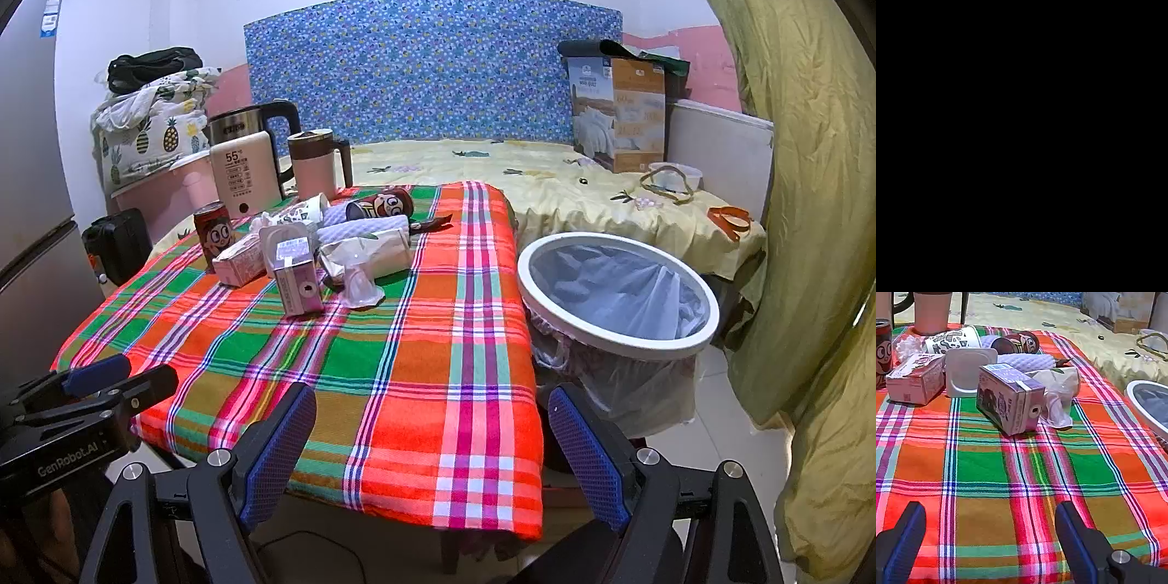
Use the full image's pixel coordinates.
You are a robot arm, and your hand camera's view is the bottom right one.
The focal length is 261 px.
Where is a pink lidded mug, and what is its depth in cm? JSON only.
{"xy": [935, 302], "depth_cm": 47.5}
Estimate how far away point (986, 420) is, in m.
0.286
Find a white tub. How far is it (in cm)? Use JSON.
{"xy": [968, 372], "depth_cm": 31.3}
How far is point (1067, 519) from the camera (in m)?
0.101
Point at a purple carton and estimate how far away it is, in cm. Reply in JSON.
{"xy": [1011, 399], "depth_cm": 24.3}
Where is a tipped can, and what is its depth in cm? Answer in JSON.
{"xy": [1017, 342], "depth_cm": 39.2}
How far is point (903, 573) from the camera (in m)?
0.081
